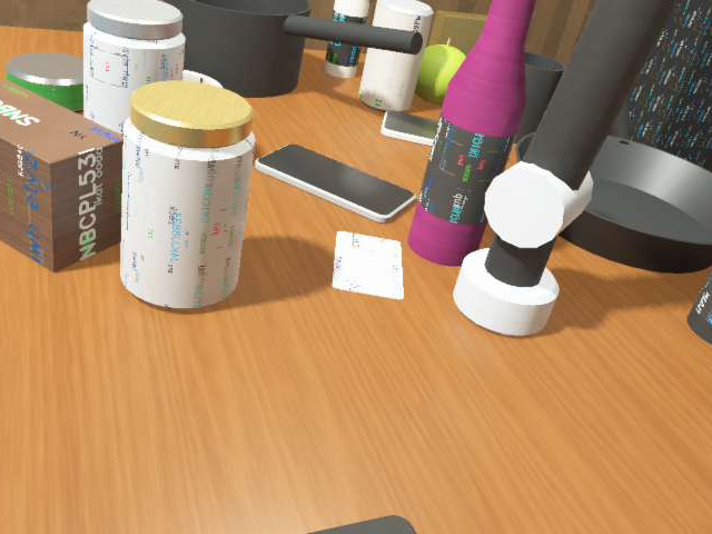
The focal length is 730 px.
Q1. Which is nearest the camera out of the box at (27, 170) and the can at (50, 77)?
A1. The box

Q2. Which is nearest the camera out of the pan at (653, 207) and the card at (368, 265)?
A2. The card

Q3. Which is nearest the camera out of the spot at pixel (94, 126) and the spot at pixel (704, 174)?
A3. The spot at pixel (94, 126)

Q4. Which is nearest the camera out of the spot at pixel (365, 374) and the spot at pixel (665, 53)?
A4. The spot at pixel (365, 374)

Q5. Which is nearest the camera out of the spot at pixel (541, 256) and the spot at pixel (446, 80)?
A5. The spot at pixel (541, 256)

